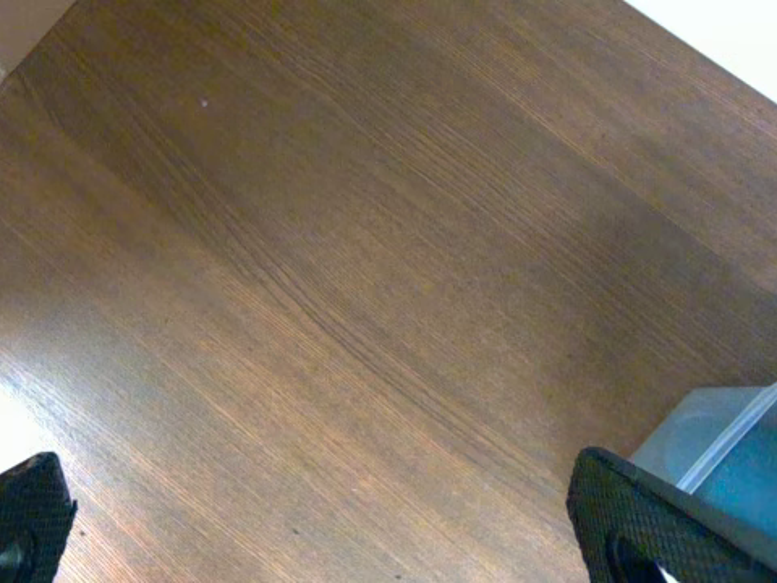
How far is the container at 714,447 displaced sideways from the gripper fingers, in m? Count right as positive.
0.233

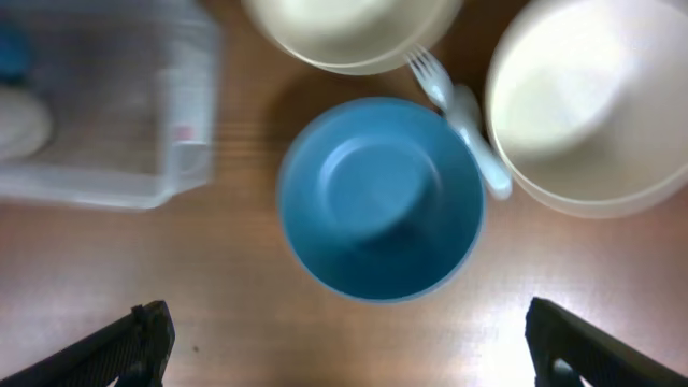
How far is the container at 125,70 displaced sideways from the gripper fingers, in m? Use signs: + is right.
-0.234

